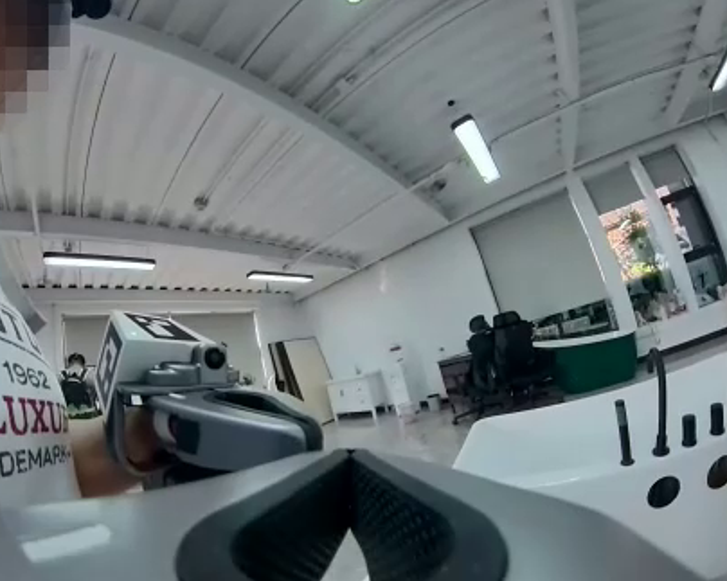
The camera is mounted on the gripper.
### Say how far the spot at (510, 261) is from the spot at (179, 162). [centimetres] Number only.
407.9

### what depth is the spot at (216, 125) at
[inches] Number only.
64.4

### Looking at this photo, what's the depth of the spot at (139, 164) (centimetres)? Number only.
162.5

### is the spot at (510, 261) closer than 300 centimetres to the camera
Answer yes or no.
No.

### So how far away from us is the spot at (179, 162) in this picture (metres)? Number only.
1.795

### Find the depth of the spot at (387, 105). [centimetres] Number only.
192.0

